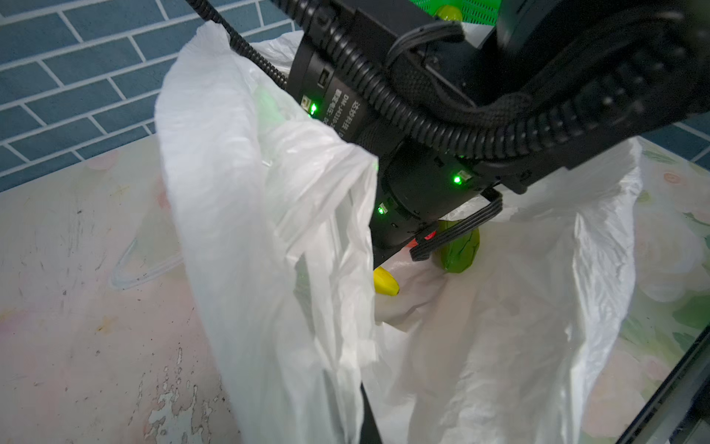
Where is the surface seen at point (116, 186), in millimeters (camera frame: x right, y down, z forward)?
(-377, -86, 408)

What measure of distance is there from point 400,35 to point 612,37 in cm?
5.9

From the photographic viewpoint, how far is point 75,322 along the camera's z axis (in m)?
0.30

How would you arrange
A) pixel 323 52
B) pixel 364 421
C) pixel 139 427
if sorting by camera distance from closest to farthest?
pixel 364 421 → pixel 323 52 → pixel 139 427

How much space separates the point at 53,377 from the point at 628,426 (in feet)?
1.95

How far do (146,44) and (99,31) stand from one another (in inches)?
2.18

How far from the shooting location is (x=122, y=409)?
0.835 feet

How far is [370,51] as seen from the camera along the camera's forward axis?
91 mm

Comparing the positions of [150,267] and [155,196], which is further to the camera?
[155,196]

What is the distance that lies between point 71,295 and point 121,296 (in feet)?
0.22

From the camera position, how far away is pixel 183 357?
0.910 ft

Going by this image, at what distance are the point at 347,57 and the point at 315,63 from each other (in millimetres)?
11

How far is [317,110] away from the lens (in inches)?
3.67

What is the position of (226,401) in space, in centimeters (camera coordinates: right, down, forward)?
(-12.1, 15.2, 25.4)

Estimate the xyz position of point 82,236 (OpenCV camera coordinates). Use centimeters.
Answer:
(-38.5, -0.9, 36.3)

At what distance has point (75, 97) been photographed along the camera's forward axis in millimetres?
404

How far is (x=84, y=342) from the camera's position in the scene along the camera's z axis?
0.950 ft

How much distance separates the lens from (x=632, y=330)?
274mm

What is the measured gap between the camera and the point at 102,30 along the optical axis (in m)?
0.38

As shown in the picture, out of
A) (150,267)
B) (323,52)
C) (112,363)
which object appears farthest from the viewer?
(150,267)

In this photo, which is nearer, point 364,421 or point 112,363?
point 364,421

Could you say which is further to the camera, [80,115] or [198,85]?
[80,115]

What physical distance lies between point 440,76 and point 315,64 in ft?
0.15
